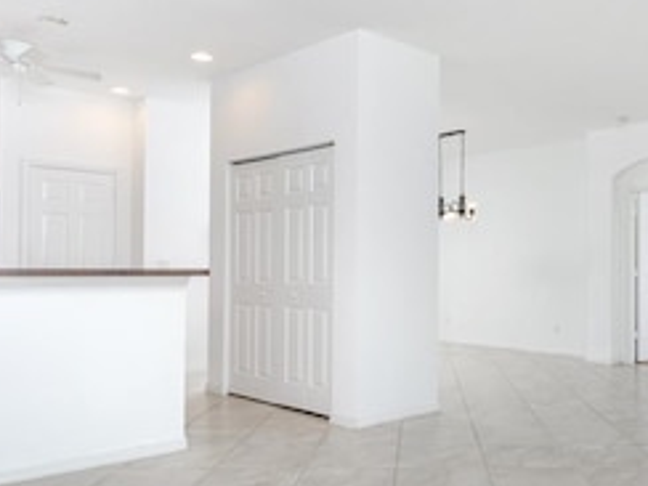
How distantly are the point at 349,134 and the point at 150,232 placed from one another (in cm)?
304

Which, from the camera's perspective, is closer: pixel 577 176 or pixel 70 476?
pixel 70 476

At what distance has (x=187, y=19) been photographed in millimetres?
4986

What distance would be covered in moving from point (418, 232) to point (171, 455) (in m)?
2.32

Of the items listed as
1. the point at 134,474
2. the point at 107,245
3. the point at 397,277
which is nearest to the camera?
the point at 134,474

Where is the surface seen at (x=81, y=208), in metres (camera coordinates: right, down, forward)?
(-2.29, -0.30, 7.22)

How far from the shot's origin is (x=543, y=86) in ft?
20.2

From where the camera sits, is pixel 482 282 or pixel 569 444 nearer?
pixel 569 444

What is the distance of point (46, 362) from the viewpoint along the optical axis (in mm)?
3996

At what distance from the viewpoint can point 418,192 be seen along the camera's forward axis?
5224 millimetres

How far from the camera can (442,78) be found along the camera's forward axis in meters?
6.02

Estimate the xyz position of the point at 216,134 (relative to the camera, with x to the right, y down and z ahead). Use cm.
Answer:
(-90, -95, 647)

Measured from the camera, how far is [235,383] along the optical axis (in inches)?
244

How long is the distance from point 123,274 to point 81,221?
332 cm

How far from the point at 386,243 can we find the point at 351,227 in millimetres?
294

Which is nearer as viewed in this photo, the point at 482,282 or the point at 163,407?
the point at 163,407

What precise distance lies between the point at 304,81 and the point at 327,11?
86cm

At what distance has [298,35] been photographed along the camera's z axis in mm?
5161

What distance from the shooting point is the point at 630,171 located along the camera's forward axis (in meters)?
7.78

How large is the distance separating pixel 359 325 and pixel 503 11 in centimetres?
229

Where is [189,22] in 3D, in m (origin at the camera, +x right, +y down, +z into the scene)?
(-0.86, -1.48, 5.04)

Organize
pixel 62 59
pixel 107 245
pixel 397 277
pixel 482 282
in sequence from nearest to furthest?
pixel 397 277
pixel 62 59
pixel 107 245
pixel 482 282

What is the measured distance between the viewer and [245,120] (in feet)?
20.0
